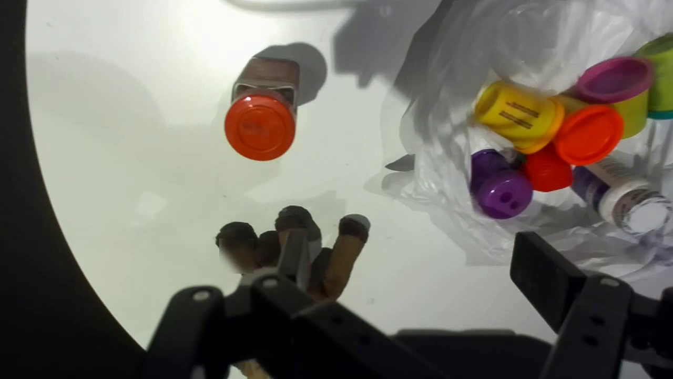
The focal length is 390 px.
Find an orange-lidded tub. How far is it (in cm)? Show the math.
Pixel: (589, 134)
Edge pixels: (559, 130), (624, 131)
Span in the image = sqrt((624 - 559)^2 + (131 - 130)^2) = 65 px
True span: about 5.4 cm
Depth = focal length * true span / span in the image = 390 * 5.4 / 65 = 32.4 cm
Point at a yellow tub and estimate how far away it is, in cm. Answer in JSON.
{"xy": [517, 116], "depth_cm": 31.3}
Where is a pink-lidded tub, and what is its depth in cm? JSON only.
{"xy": [615, 81], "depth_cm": 31.6}
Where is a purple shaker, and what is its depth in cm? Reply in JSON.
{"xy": [499, 183], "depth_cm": 32.9}
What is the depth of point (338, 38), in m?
0.313
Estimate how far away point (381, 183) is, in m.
0.386
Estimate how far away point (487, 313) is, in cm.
49.9
